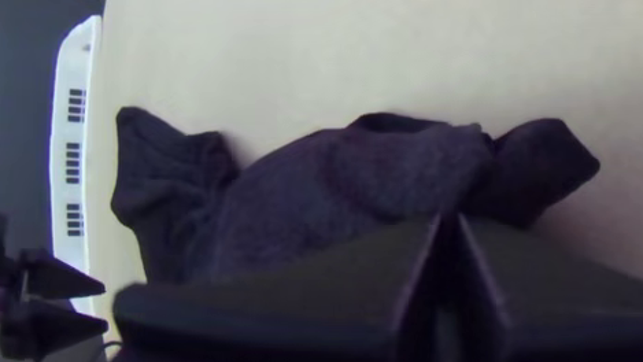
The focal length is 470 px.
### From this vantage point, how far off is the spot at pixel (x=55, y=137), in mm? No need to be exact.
1026 millimetres

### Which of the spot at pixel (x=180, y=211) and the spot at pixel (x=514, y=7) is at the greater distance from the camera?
the spot at pixel (x=180, y=211)

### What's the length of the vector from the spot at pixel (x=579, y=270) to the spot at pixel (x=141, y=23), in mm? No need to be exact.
609 millimetres

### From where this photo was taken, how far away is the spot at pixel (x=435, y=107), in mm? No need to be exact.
233 millimetres

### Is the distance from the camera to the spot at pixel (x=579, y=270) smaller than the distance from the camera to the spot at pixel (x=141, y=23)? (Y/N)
Y

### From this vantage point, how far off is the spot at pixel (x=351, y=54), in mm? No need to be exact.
277 millimetres

